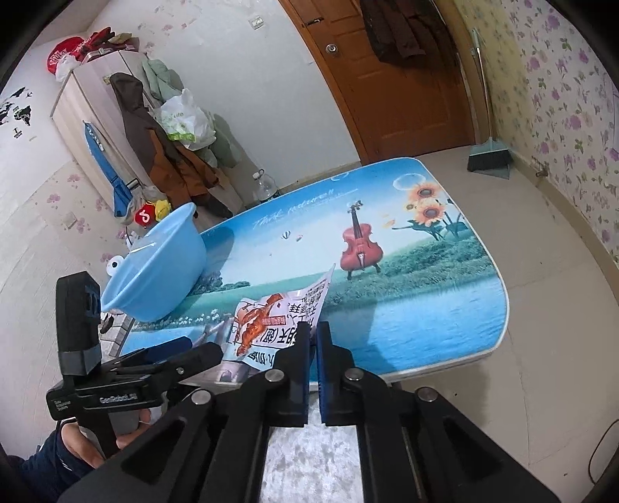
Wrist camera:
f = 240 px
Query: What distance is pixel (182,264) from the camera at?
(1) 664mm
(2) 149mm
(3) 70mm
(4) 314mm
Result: 4
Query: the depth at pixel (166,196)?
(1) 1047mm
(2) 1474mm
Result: 1
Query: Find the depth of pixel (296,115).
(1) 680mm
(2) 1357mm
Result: 2
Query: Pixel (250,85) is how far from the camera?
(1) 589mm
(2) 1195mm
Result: 2
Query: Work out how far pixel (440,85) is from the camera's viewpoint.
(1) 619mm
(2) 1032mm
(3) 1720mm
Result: 2
